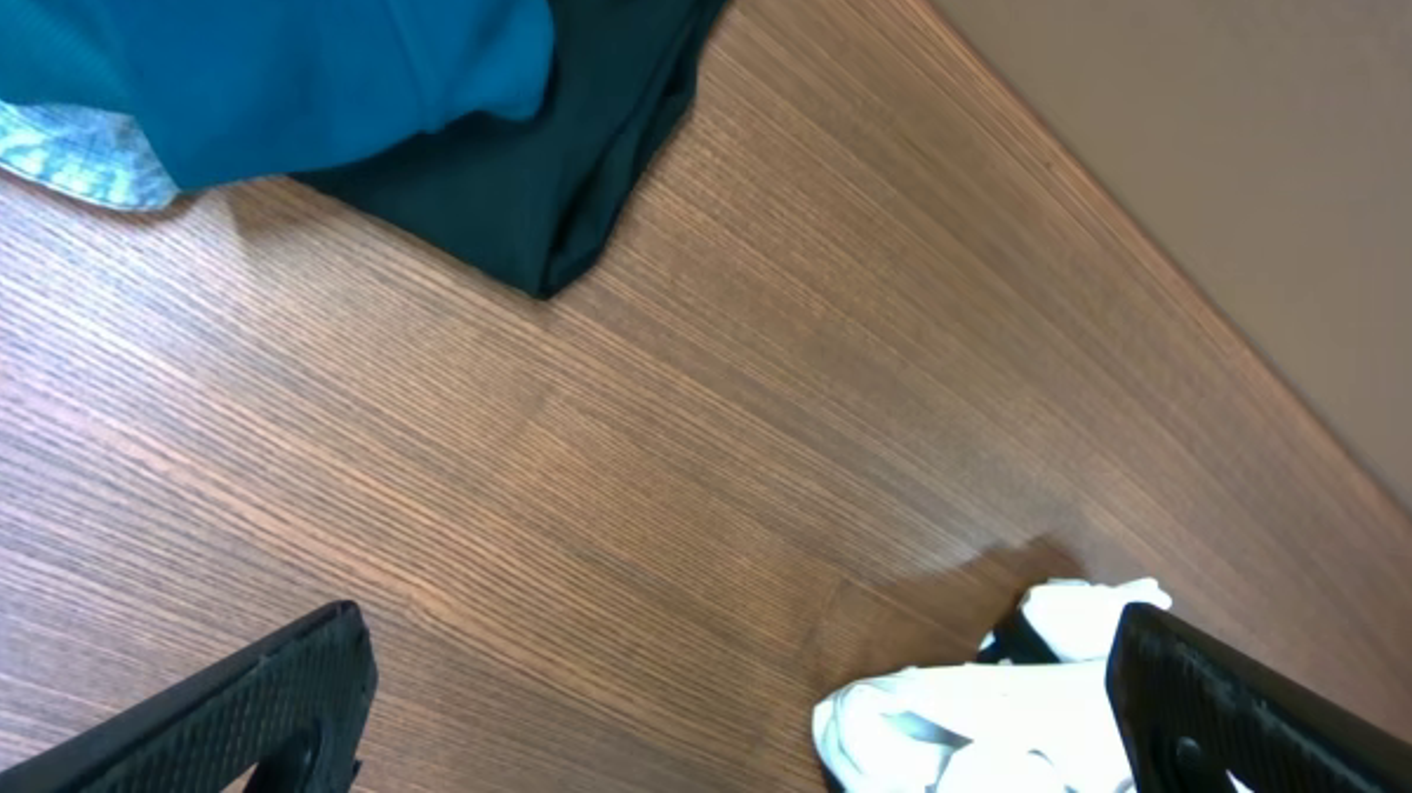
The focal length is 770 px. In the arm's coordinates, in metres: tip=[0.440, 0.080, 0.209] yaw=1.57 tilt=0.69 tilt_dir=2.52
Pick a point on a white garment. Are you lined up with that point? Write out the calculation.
White garment: pixel (977, 725)
Where the gripper would land if lowered vertically: (491, 504)
Offset right in the image ≈ 0.201 m
Offset up in the image ≈ -0.098 m
Image right, in the arm's axes = (cos(yaw), sin(yaw)) = (cos(1.57), sin(1.57)) = (0.001, 1.000)
Image up, in the arm's axes = (-sin(yaw), cos(yaw)) = (-1.000, 0.001)
Move = offset right × image right + offset up × image up = 0.201 × (0.001, 1.000) + (-0.098) × (-1.000, 0.001) = (0.098, 0.201) m
Goal = tip + move = (0.440, 0.080) + (0.098, 0.201) = (0.538, 0.281) m
Length of the move = √(0.098² + 0.201²) = 0.224 m
Lined up (within 0.02 m)? 0.224 ≥ 0.02, so no
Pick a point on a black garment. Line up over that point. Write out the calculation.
Black garment: pixel (502, 189)
Where the gripper would land if lowered vertically: (491, 504)
Offset right in the image ≈ -0.006 m
Offset up in the image ≈ 0.111 m
Image right, in the arm's axes = (cos(yaw), sin(yaw)) = (cos(1.57), sin(1.57)) = (0.001, 1.000)
Image up, in the arm's axes = (-sin(yaw), cos(yaw)) = (-1.000, 0.001)
Move = offset right × image right + offset up × image up = -0.006 × (0.001, 1.000) + 0.111 × (-1.000, 0.001) = (-0.111, -0.006) m
Goal = tip + move = (0.440, 0.080) + (-0.111, -0.006) = (0.329, 0.074) m
Length of the move = √((-0.111)² + (-0.006)²) = 0.111 m
Lined up before the move (within 0.02 m)? 0.111 ≥ 0.02, so no
